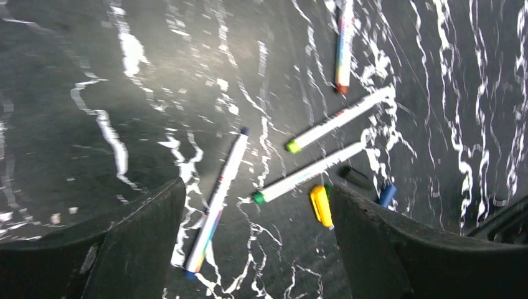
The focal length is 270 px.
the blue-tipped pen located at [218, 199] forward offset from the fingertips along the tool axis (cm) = 3.1
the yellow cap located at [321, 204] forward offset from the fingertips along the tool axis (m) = 0.048
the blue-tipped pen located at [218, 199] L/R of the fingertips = left
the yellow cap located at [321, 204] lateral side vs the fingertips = right
